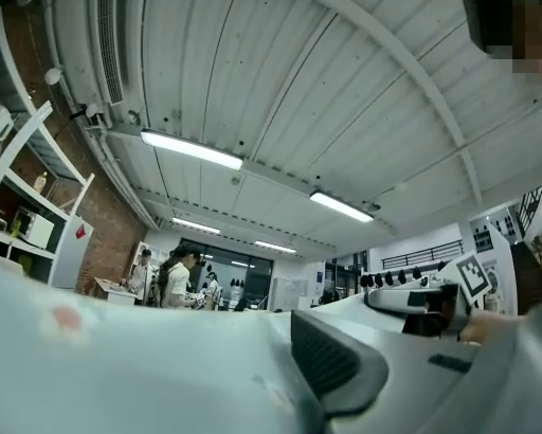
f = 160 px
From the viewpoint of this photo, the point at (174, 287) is 109cm away.
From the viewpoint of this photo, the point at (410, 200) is 226cm away.
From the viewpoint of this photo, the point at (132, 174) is 272cm away.
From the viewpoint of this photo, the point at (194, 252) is 142cm away.
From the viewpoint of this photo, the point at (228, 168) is 245cm away.
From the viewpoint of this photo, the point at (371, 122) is 141cm away.
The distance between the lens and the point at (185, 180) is 284cm.
